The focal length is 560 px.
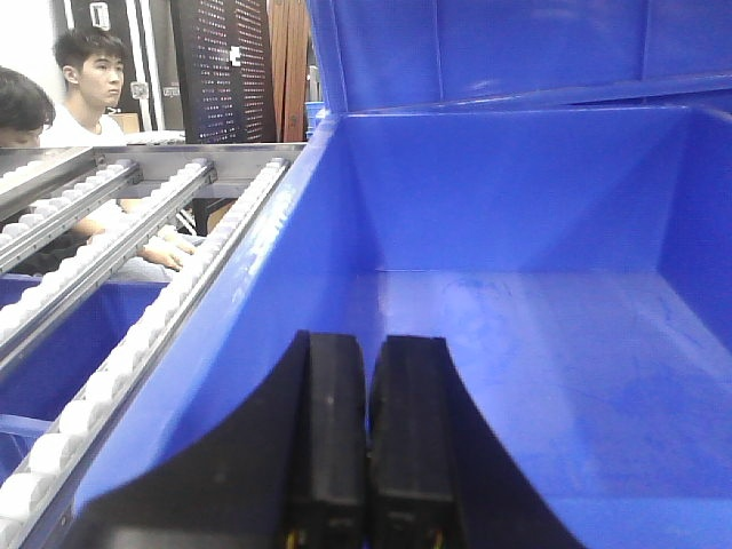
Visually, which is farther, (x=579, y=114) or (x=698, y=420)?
(x=579, y=114)

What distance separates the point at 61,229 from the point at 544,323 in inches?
29.95

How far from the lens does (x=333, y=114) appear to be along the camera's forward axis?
588mm

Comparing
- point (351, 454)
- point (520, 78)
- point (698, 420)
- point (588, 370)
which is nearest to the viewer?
point (351, 454)

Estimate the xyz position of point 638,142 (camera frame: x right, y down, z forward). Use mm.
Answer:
(269, -100, 529)

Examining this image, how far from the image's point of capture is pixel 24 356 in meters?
0.566

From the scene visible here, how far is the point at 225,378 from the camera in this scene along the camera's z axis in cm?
19.5

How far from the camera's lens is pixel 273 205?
0.322m

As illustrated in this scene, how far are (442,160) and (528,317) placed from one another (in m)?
0.170

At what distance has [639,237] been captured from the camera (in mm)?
559

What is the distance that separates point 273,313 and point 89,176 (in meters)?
1.010

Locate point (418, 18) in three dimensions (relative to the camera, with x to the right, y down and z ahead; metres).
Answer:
(0.066, -0.224, 0.550)

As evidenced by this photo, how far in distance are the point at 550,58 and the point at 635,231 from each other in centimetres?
18.8

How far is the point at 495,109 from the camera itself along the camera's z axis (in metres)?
0.564

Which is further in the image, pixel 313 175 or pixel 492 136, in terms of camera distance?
pixel 492 136

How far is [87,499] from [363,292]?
421 millimetres

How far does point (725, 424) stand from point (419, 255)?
0.298 metres

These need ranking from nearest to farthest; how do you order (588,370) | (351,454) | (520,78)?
(351,454)
(588,370)
(520,78)

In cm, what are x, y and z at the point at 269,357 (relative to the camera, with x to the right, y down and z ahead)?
(-3.6, 4.8, 25.0)

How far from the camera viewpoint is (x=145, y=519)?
0.205 ft

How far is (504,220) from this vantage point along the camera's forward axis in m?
0.567

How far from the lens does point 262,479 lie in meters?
0.072

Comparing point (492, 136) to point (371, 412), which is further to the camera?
point (492, 136)
